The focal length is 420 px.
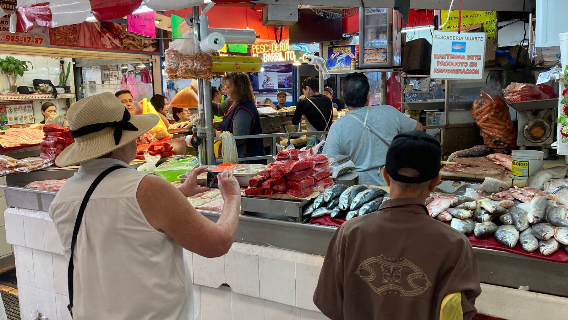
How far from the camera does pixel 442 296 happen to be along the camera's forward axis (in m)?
1.46

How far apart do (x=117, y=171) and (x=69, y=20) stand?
9.53 ft

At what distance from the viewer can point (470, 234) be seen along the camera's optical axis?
7.32ft

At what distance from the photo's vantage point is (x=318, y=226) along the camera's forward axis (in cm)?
255

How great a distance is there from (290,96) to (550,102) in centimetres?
1310

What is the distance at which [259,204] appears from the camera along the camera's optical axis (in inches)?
110

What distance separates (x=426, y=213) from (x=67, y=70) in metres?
11.0

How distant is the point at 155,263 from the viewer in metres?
1.82

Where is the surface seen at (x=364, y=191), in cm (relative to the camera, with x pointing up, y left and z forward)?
(-20, -52, 266)

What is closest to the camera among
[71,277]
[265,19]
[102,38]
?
[71,277]

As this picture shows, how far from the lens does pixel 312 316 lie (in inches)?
107

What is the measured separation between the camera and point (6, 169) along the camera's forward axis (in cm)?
426

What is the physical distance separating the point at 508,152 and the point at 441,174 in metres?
1.97

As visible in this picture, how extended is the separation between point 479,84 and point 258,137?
369cm

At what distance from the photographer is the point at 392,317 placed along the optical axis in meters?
1.55

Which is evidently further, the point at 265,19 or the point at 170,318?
the point at 265,19

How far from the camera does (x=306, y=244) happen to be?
2650 mm

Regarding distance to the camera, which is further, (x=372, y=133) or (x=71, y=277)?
(x=372, y=133)

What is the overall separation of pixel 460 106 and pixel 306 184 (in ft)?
14.4

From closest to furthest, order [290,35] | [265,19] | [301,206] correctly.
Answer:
[301,206]
[265,19]
[290,35]

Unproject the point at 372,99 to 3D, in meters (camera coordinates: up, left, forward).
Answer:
(1.90, -2.80, 13.12)

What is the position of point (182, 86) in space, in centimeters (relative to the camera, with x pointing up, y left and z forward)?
(240, 333, 1368)
